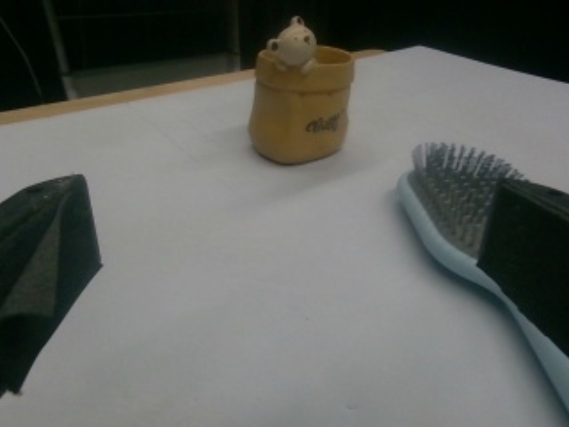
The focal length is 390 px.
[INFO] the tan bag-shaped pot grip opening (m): 0.074
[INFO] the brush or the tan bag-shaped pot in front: brush
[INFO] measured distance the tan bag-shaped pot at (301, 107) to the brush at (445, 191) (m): 0.118
